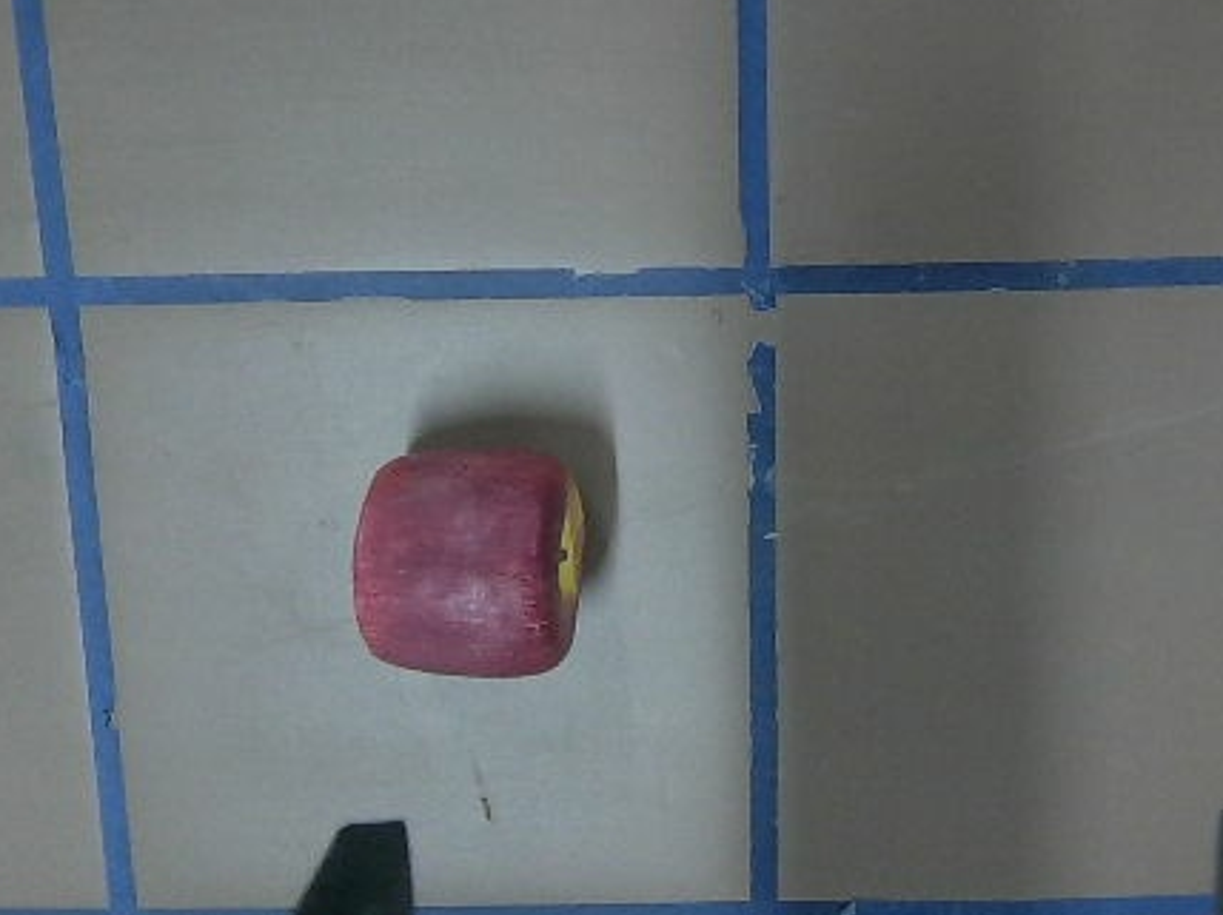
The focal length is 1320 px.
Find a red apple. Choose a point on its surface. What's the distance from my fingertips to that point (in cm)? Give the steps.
Where the fingertips would meet: at (805, 844), depth ≈ 16.0 cm
Red apple: at (471, 534), depth ≈ 40.9 cm
Ahead = object depth − fingertip depth = 40.9 − 16.0 = 24.9 cm
Right of the fingertips ≈ -8.4 cm
Down from the fingertips ≈ -0.7 cm
Total distance = √(ahead² + right² + down²) = √(24.9² + (-8.4)² + (-0.7)²) = 26.3 cm
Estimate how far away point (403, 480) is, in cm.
42.0
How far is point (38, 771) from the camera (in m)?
0.490
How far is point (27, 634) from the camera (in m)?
0.481
